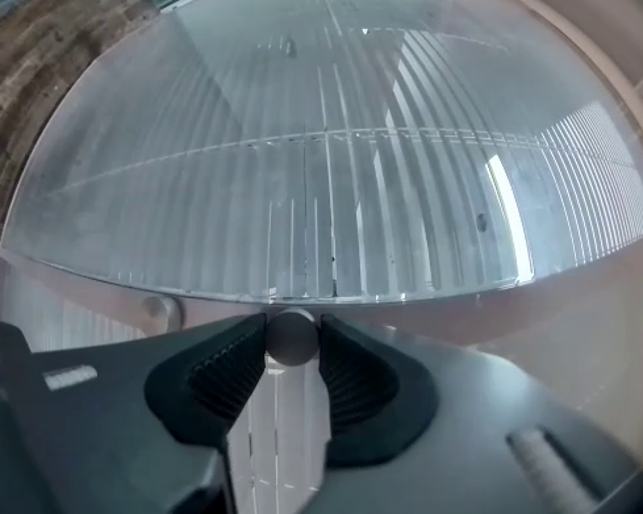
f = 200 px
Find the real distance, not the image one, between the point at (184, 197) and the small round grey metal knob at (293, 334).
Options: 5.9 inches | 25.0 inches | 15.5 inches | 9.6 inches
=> 5.9 inches
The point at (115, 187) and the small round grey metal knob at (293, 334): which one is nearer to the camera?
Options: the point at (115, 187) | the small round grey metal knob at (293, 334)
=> the small round grey metal knob at (293, 334)
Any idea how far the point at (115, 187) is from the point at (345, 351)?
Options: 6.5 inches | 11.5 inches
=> 11.5 inches
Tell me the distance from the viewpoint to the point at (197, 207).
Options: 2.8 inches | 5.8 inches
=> 5.8 inches
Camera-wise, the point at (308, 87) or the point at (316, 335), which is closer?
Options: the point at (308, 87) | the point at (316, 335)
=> the point at (316, 335)
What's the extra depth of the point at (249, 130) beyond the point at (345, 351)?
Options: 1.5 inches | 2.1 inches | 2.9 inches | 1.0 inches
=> 2.9 inches
